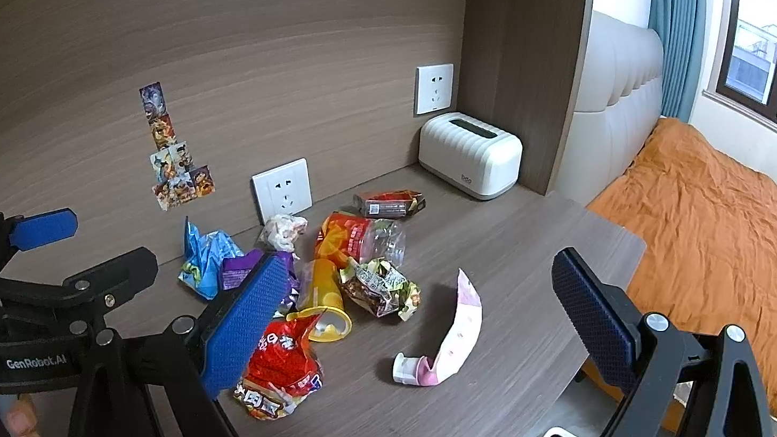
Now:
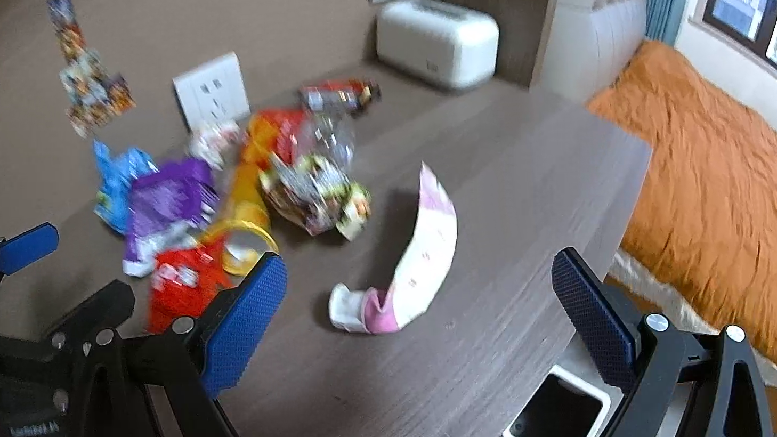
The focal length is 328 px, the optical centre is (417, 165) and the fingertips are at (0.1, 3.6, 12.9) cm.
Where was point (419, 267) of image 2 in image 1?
[455, 342]
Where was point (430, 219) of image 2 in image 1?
[464, 310]
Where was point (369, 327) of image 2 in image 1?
[420, 381]
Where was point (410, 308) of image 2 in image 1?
[447, 370]
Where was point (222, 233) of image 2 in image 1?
[312, 313]
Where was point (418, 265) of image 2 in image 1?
[454, 341]
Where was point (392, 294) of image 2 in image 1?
[437, 360]
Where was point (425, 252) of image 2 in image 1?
[459, 333]
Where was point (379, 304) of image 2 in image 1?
[429, 366]
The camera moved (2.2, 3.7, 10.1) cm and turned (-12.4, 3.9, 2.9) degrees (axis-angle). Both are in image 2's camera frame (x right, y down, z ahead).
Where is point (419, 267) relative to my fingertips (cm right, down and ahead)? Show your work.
Match in image 1: (455, 342)
Lens distortion: too large to triangulate
Depth by eye: about 21.3 cm
Right of the camera: about 0.1 cm
Down from the camera: about 6.9 cm
Offset = (right, down, depth) - fingertips = (0.1, 6.9, 21.3) - (0.1, 3.6, 12.9) = (0.0, 3.3, 8.4) cm
Between the fingers? no
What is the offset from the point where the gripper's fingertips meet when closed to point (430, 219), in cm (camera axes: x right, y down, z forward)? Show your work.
Match in image 1: (464, 310)
Lens distortion: too large to triangulate
Depth by eye: about 23.4 cm
Right of the camera = (x - centre x) * depth / focal length = (430 - 417) * 23.4 / 328 = 0.9 cm
Down from the camera = (y - centre y) * depth / focal length = (219 - 165) * 23.4 / 328 = 3.9 cm
Offset = (right, down, depth) - fingertips = (0.9, 3.9, 23.4) - (0.1, 3.6, 12.9) = (0.8, 0.3, 10.5) cm
Between the fingers? no
